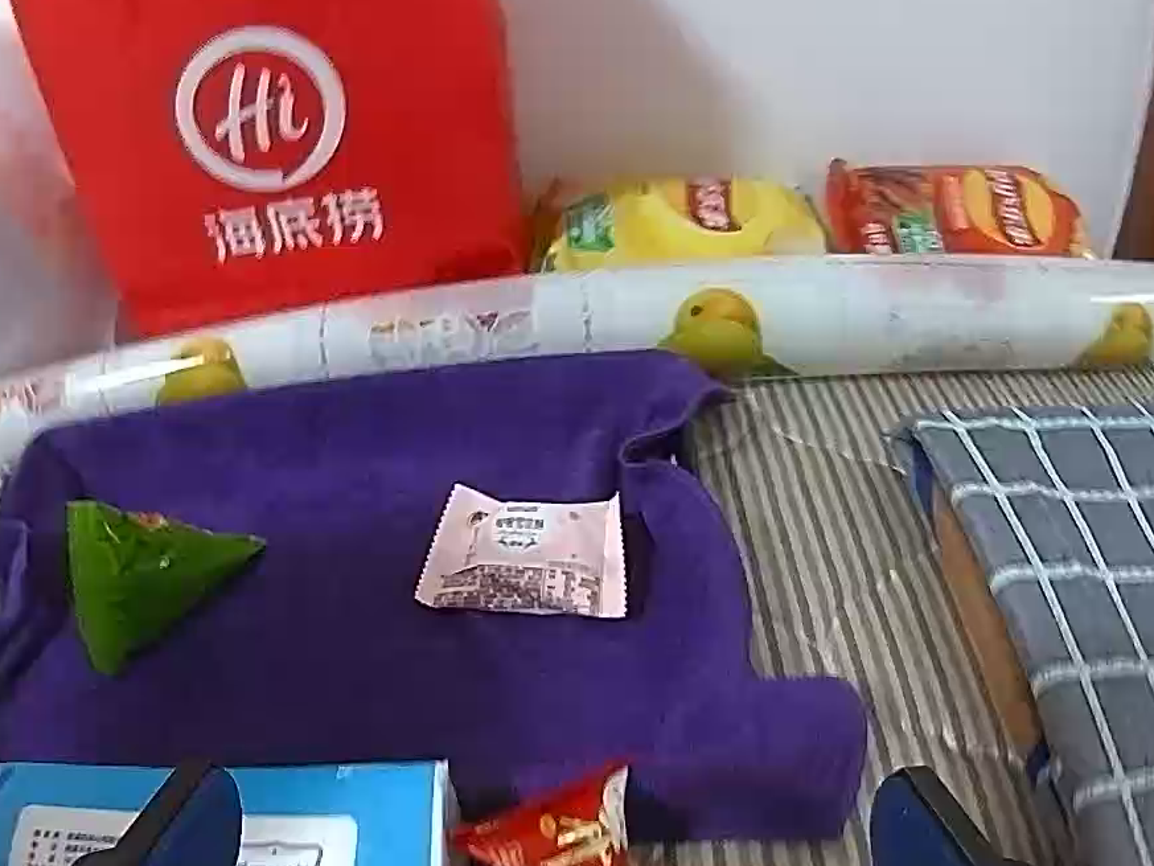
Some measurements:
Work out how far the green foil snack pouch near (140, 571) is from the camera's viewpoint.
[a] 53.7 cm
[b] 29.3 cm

[b] 29.3 cm

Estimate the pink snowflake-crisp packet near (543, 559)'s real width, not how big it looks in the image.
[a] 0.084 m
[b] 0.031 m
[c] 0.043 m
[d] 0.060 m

[c] 0.043 m

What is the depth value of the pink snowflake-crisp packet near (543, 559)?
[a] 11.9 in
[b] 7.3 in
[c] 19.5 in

[a] 11.9 in

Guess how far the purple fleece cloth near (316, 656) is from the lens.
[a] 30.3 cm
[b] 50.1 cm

[a] 30.3 cm

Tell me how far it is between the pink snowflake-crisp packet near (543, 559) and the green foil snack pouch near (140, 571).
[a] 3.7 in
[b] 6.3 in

[b] 6.3 in

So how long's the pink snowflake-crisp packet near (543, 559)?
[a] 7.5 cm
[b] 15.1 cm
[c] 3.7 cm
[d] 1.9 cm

[a] 7.5 cm

